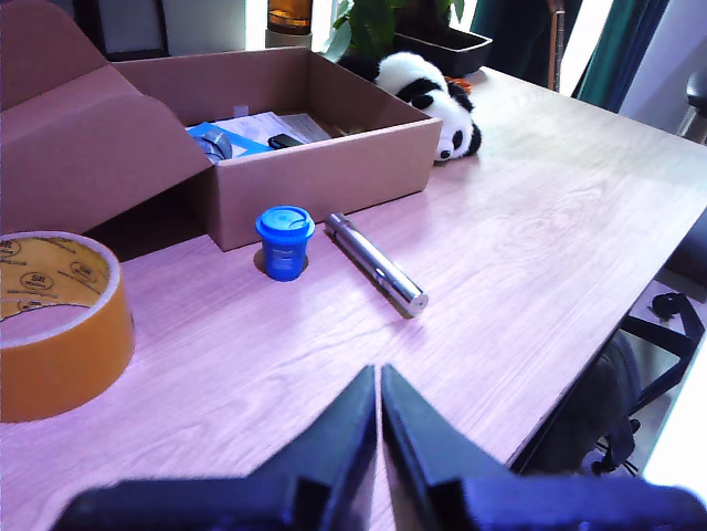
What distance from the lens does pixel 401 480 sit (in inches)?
3.83

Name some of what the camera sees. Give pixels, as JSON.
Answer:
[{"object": "USB drive", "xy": [285, 142]}]

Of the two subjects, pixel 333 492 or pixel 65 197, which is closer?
pixel 333 492

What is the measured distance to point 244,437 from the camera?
24.1cm

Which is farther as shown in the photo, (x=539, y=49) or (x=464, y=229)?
(x=539, y=49)

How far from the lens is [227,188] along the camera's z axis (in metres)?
0.320

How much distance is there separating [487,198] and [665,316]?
3.727 ft

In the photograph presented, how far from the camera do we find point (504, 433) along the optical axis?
264mm

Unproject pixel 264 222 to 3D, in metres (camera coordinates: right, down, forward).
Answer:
(-0.063, -0.033, 0.310)

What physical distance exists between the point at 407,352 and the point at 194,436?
0.126 metres

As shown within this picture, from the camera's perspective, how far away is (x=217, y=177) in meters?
0.313

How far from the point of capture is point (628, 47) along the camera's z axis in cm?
149.4

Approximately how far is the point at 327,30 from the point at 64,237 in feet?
2.109

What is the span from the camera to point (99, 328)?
231mm

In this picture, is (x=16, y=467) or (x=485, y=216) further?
(x=485, y=216)

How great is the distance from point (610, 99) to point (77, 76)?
158.7 centimetres

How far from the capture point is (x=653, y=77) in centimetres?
157.1

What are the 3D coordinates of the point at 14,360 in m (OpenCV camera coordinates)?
(-0.146, 0.035, 0.209)
